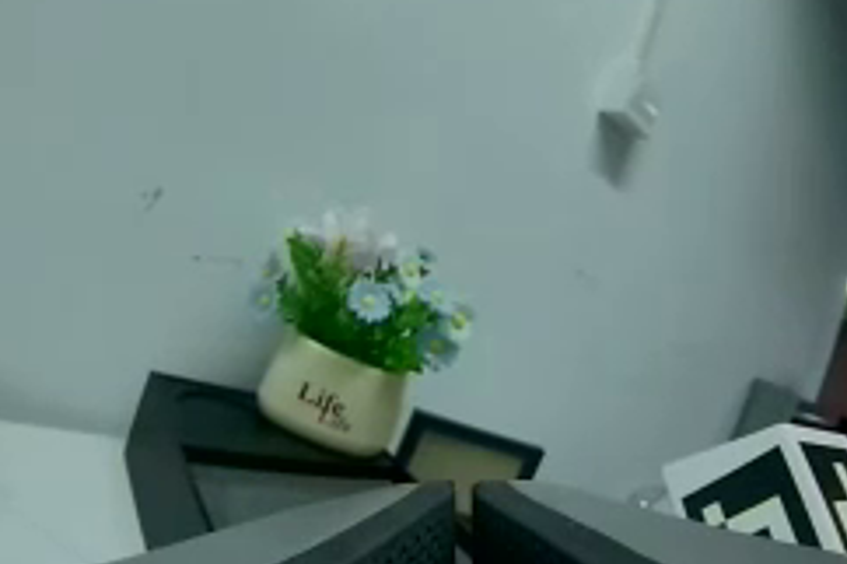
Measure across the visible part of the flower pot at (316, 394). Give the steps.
Physical size ≈ 12.0 cm
Edges: (266, 370), (398, 425)
Apparent size = √((398 - 266)² + (425 - 370)²) = 143 px
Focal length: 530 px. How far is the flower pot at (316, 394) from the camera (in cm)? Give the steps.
Depth = focal length · physical size / apparent size = 530 · 12.0 / 143 = 44.5 cm
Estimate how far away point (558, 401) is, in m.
0.802
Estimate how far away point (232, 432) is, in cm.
36.6
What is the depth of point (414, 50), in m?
0.539
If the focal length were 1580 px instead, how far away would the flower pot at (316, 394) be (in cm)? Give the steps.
Depth = focal length · physical size / apparent size = 1580 · 12.0 / 143 = 132.6 cm
